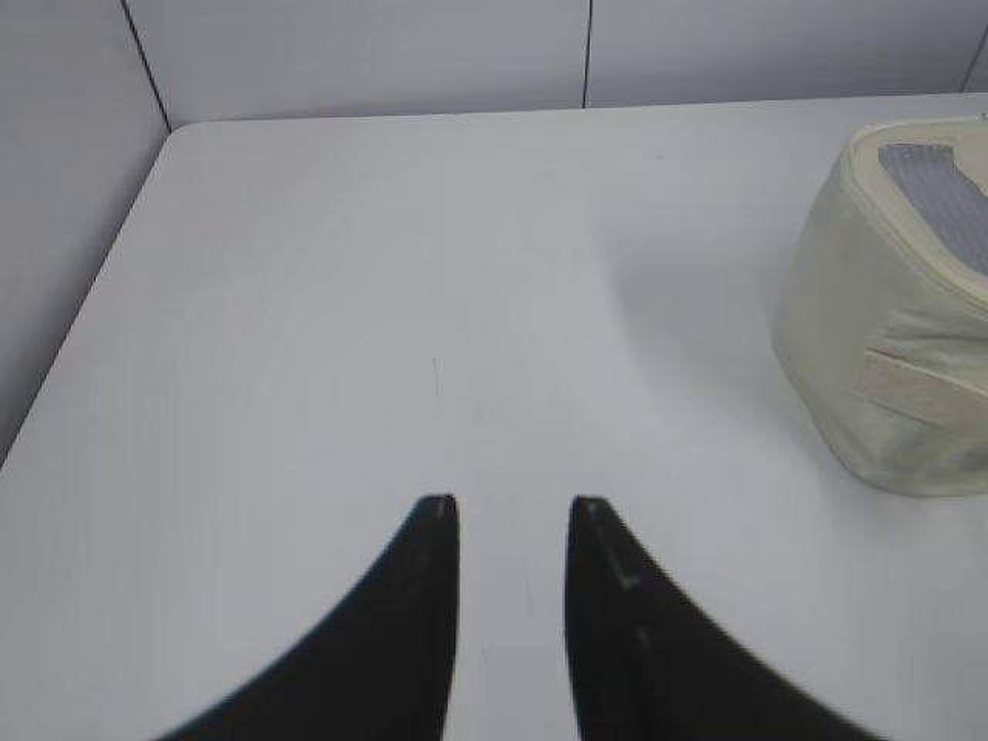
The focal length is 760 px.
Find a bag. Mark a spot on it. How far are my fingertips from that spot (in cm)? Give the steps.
Where the fingertips would meet: at (508, 545), depth ≈ 12.0 cm
Bag: at (896, 331), depth ≈ 35.0 cm
Ahead = object depth - fingertip depth = 35.0 - 12.0 = 23.0 cm
Right of the fingertips ≈ 18.2 cm
Down from the fingertips ≈ -3.8 cm
Total distance = √(ahead² + right² + down²) = √(23.0² + 18.2² + (-3.8)²) = 29.6 cm
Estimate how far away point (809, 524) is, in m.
0.415
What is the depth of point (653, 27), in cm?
72.3
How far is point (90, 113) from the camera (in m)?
0.597
